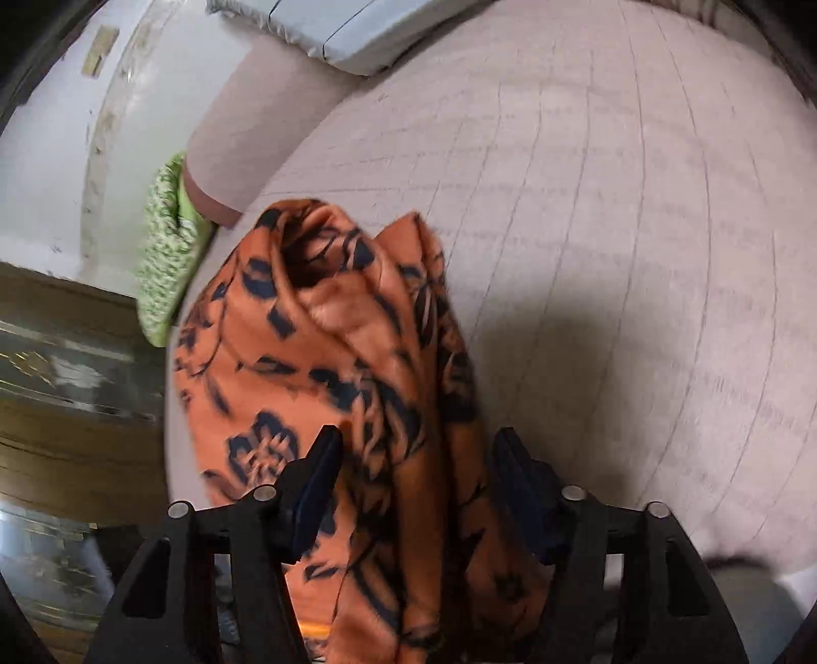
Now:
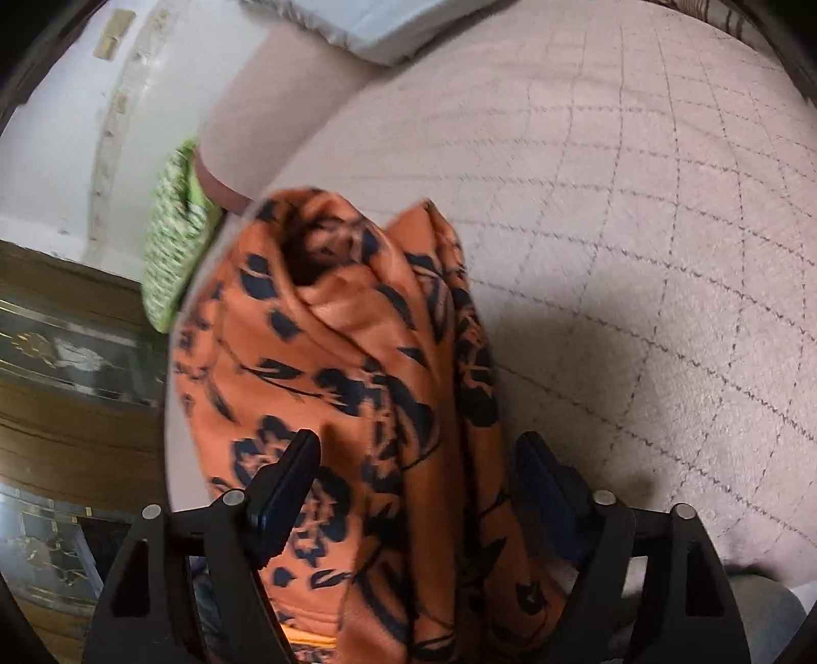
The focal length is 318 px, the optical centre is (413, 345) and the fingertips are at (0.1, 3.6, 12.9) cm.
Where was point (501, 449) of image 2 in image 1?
[479, 445]
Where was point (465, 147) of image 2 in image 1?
[439, 156]
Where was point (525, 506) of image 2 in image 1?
[502, 499]
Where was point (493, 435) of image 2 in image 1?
[471, 431]
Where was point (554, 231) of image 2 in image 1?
[522, 235]
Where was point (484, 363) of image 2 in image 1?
[461, 363]
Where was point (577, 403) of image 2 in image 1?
[548, 400]
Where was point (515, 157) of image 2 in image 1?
[486, 163]
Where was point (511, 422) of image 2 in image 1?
[488, 419]
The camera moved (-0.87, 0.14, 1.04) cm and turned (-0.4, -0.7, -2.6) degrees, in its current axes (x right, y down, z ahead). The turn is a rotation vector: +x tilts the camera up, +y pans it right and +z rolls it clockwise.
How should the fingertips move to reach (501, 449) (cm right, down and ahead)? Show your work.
In image 1: (479, 445)
Lens distortion: too large to triangulate
Depth by eye ≈ 11.9 cm
Right of the camera ≈ 3.5 cm
Down from the camera ≈ 4.1 cm
From the fingertips = (right, down, depth) − fingertips = (3.5, 4.1, 11.9) − (0.1, 3.6, 12.9) = (3.4, 0.5, -1.0) cm
Between the fingers? maybe
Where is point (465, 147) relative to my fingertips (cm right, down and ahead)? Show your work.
In image 1: (439, 156)
Lens distortion: too large to triangulate
Depth by eye ≈ 18.7 cm
Right of the camera ≈ 3.6 cm
Down from the camera ≈ -13.8 cm
From the fingertips = (right, down, depth) − fingertips = (3.6, -13.8, 18.7) − (0.1, 3.6, 12.9) = (3.5, -17.4, 5.8) cm
Between the fingers? no
